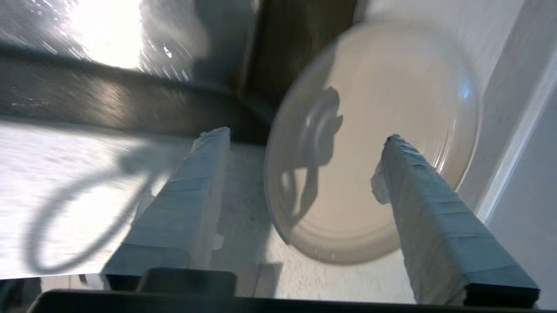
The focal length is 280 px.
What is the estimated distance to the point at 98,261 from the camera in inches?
7.80

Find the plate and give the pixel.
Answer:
[374, 143]
